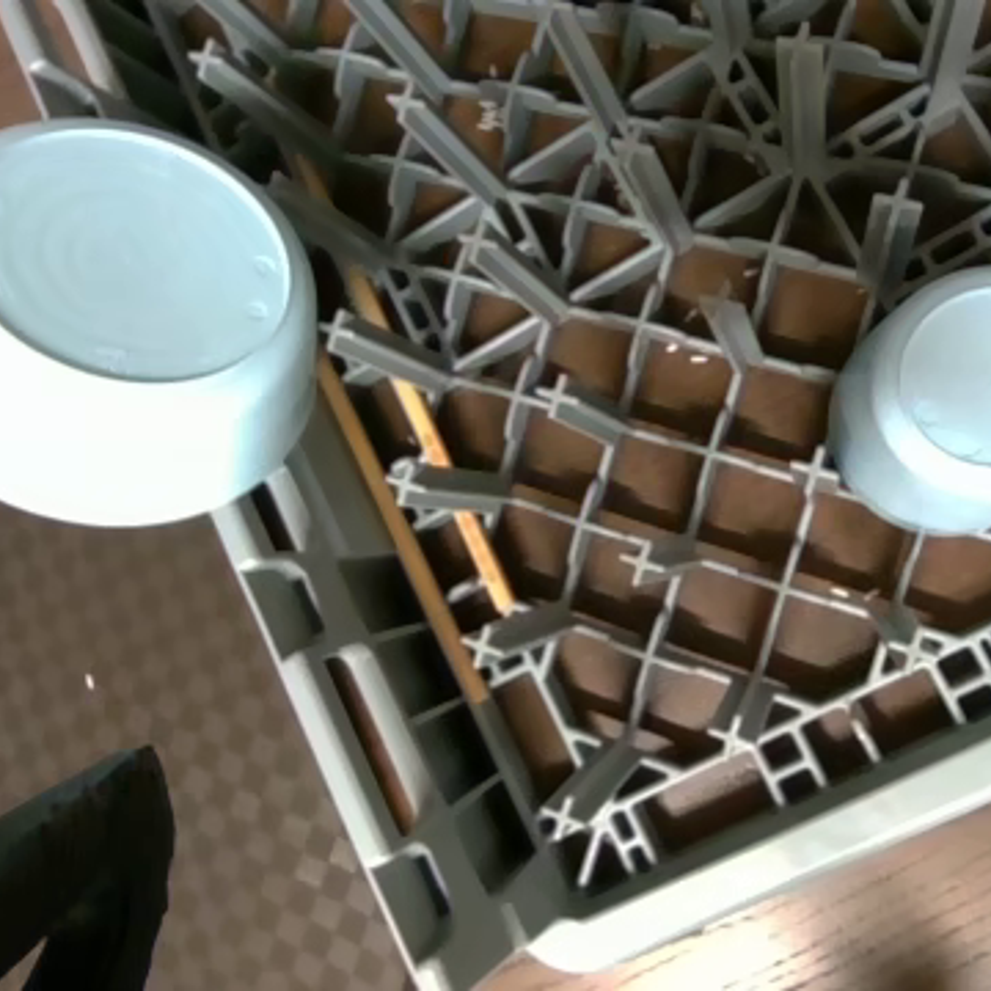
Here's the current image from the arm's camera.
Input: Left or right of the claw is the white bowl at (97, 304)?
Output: Hmm, left.
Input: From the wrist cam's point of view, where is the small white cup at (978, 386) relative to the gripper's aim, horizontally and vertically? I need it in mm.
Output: Correction is 88 mm to the right and 5 mm up.
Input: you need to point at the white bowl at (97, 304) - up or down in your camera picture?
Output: Up from the camera's view.
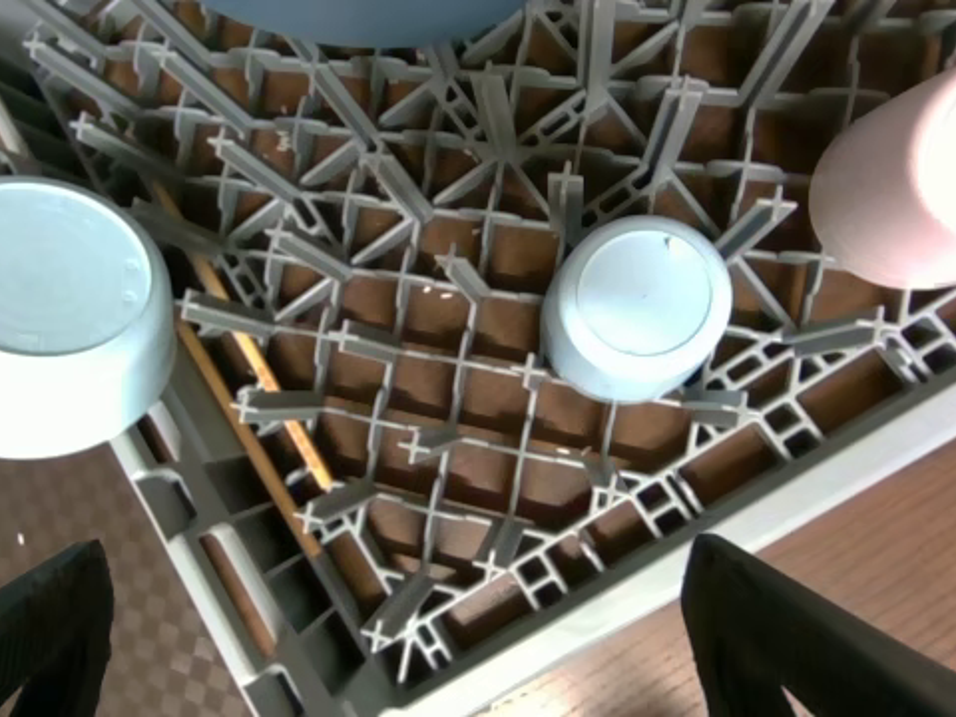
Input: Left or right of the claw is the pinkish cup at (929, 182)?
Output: Hmm, right.
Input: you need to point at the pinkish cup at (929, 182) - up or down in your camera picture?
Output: Up from the camera's view.
